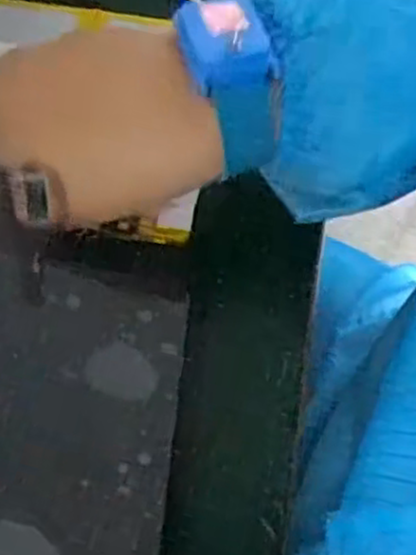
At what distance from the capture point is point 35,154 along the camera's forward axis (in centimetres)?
25.8

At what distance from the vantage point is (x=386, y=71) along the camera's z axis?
0.853 ft

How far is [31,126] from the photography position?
258 millimetres

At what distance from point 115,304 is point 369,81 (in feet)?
0.398

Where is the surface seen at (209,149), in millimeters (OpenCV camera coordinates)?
(1, -45, 258)

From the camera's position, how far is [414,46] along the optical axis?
0.262 m

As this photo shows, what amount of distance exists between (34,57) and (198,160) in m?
0.078

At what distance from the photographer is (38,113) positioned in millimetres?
260

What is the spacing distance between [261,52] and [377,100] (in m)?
0.049

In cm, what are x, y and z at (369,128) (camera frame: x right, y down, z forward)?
(5.7, -5.3, 26.3)

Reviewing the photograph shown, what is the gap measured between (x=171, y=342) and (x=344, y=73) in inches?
4.49

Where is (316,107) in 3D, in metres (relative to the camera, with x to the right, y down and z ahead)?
(0.037, -0.059, 0.255)

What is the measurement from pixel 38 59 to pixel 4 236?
68 millimetres

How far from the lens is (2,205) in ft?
0.926

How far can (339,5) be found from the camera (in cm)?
24.9

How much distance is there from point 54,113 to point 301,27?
0.297ft

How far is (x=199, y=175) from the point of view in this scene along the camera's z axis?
10.43 inches

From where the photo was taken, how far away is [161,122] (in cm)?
25.3
